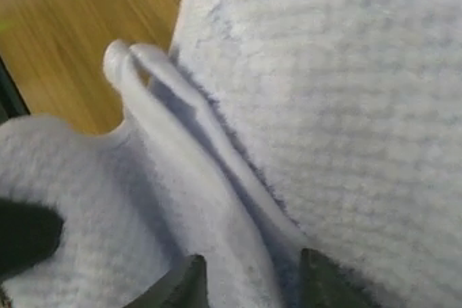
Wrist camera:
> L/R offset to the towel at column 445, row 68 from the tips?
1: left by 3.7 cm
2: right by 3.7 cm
2
